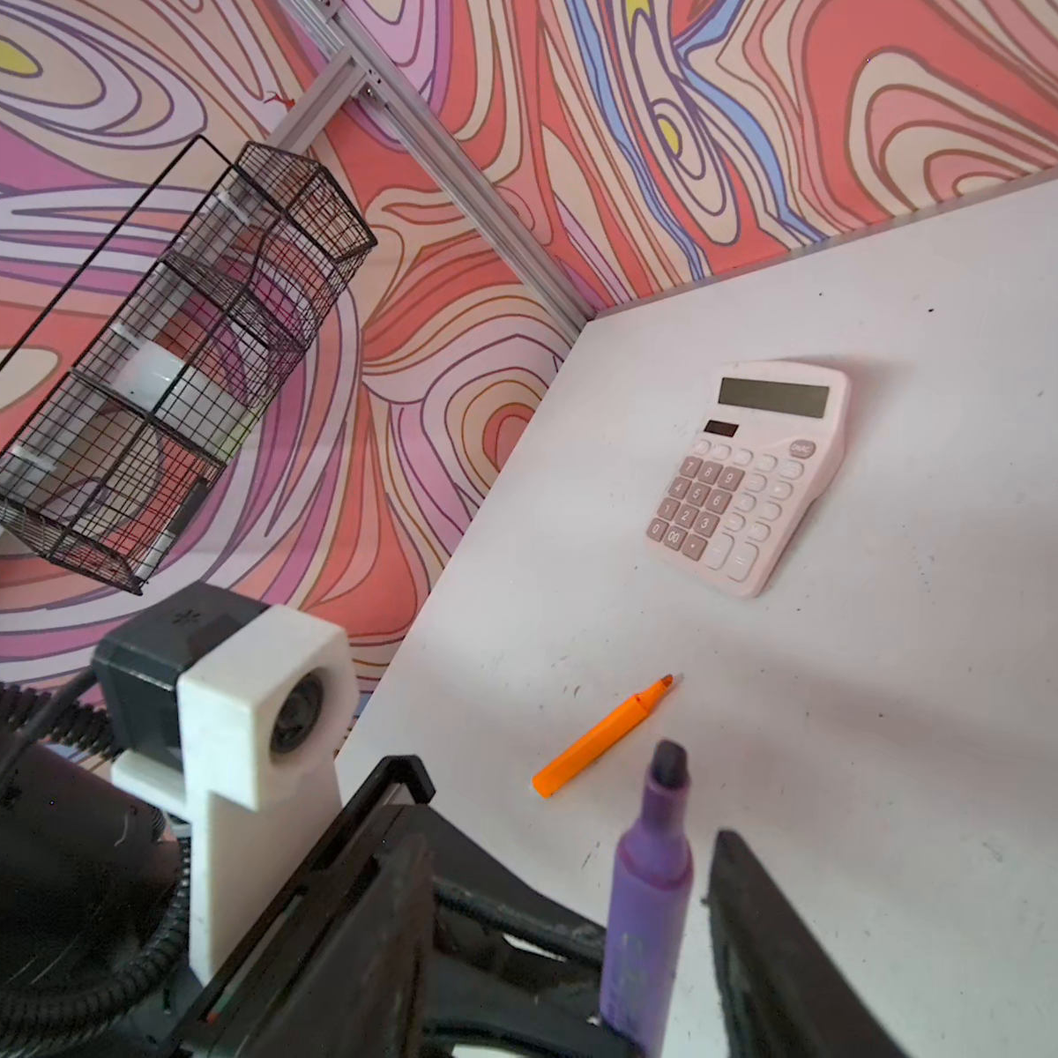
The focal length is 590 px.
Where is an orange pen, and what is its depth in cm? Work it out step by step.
Location: (625, 718)
Opposite edges: (537, 791), (674, 677)
Size in pixels = sqrt((674 - 537)^2 + (791 - 677)^2) = 178 px
True size: about 11.8 cm
Distance from the camera = focal length * true size / size in pixels = 590 * 11.8 / 178 = 39.1 cm
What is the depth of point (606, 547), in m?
0.507
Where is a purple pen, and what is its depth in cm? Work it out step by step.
Location: (655, 857)
Opposite edges: (612, 892), (689, 901)
Size in pixels = sqrt((689 - 612)^2 + (901 - 892)^2) = 78 px
True size: about 1.4 cm
Distance from the camera = focal length * true size / size in pixels = 590 * 1.4 / 78 = 10.6 cm
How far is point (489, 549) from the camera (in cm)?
64.9
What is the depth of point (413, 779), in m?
0.202
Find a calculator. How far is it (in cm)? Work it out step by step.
Location: (761, 460)
Opposite edges: (702, 577), (806, 364)
Size in pixels = sqrt((806 - 702)^2 + (577 - 364)^2) = 237 px
True size: about 14.7 cm
Distance from the camera = focal length * true size / size in pixels = 590 * 14.7 / 237 = 36.6 cm
